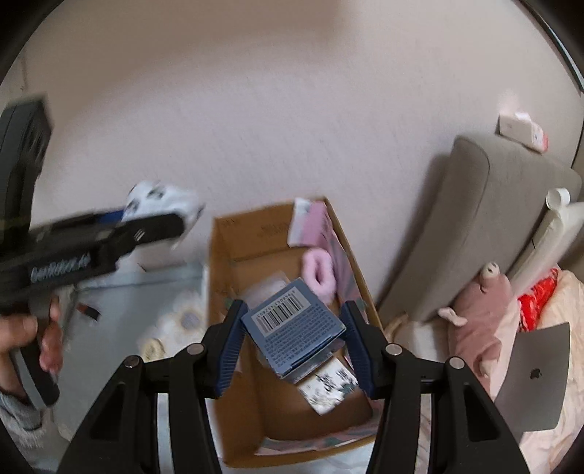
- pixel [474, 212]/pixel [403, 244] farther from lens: pixel [403, 244]
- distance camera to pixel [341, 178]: 11.3 in
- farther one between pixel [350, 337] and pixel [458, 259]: pixel [458, 259]
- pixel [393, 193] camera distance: 12.1 in
